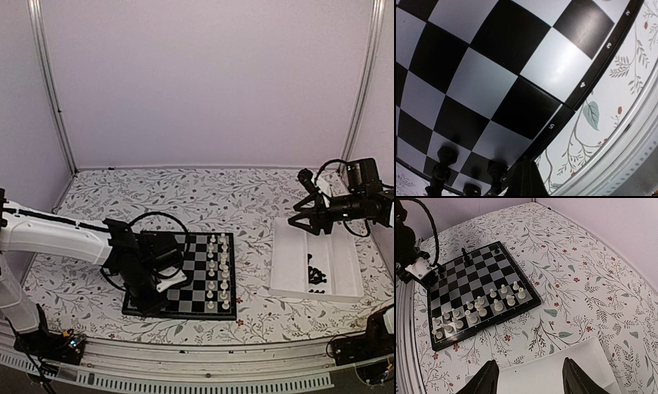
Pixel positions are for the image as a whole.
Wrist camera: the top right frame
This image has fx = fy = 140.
**Question:** Check the distance from my fingertips to the floral cloth at column 609, row 102.
**Answer:** 0.087 metres

**Question:** Let me know the depth of the board at column 498, row 81.
**Answer:** 0.075 metres

**Question:** The board at column 498, row 81 sideways from the fingers: how far?
**Answer:** 0.015 metres to the left

**Question:** Determine the vertical component, in the gripper camera image, of the board at column 498, row 81's offset from the gripper's pointing line.
**Answer:** 0.062 metres up

